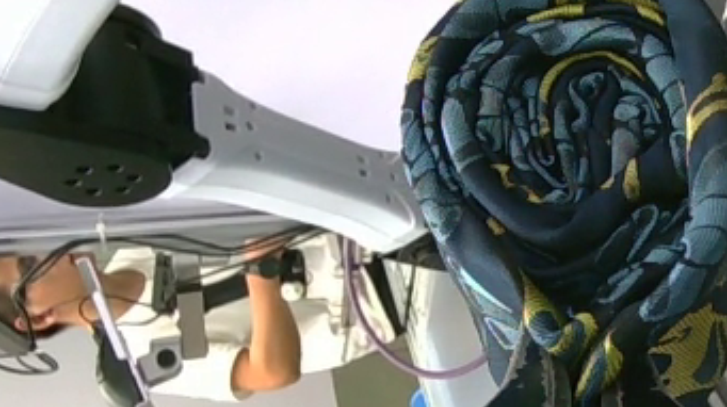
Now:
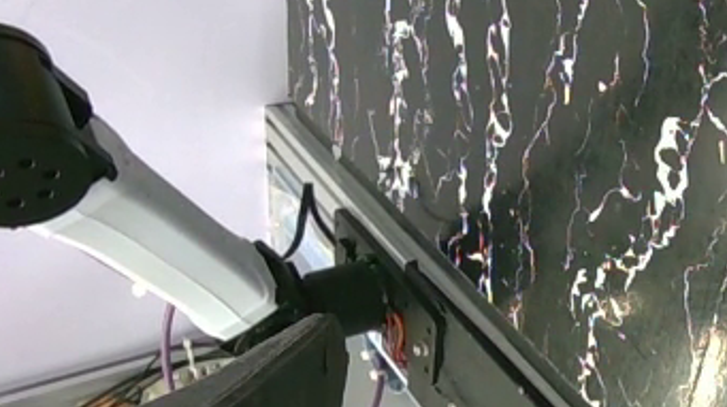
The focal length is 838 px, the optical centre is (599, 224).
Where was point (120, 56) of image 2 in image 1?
out of view
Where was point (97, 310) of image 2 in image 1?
hidden
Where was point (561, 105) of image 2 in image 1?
out of view
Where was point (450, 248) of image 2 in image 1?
hidden
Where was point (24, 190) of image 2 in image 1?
moved
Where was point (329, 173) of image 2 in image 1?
hidden
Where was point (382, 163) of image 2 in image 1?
hidden
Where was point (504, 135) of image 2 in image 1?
hidden
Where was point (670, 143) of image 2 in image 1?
out of view
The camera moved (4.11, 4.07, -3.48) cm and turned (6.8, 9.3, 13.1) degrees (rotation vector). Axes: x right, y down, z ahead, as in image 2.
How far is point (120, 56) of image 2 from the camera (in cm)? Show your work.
Match in image 1: out of view, so can't triangulate
Estimated depth: about 79.7 cm
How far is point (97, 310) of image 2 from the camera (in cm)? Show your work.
Match in image 1: hidden, so can't triangulate
Estimated depth: about 91.9 cm
